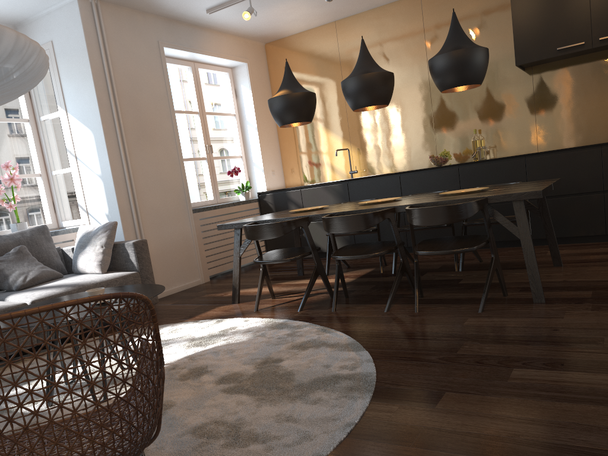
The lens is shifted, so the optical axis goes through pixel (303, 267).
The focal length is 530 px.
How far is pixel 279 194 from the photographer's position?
255 inches

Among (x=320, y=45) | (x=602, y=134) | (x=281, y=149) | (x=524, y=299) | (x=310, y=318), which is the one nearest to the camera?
(x=524, y=299)

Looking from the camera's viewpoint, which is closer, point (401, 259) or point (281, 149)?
point (401, 259)

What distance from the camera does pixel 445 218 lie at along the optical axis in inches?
123

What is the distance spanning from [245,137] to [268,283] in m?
3.12

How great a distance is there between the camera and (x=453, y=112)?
5.89 m

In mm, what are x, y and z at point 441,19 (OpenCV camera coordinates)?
(1505, -2718, 5749)

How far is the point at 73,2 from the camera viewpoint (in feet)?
15.1

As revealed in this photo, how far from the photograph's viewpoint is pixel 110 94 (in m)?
4.79

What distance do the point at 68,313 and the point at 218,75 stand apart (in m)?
54.1

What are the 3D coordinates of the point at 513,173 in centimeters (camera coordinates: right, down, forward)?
(201, -91, 505)

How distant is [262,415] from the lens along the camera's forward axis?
2.15 meters

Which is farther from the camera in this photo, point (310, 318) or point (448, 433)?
point (310, 318)

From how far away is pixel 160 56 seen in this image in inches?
211

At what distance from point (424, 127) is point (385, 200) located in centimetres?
219

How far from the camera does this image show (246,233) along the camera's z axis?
12.8 feet

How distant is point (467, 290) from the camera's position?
12.4ft

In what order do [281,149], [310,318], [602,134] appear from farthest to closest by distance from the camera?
1. [281,149]
2. [602,134]
3. [310,318]

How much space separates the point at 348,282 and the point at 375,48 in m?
3.14

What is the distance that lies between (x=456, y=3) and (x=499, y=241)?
8.61ft

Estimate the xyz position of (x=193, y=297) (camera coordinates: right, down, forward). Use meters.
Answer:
(-1.06, 0.28, 5.03)

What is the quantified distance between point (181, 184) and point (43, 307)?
4472 millimetres

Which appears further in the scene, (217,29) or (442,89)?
(217,29)
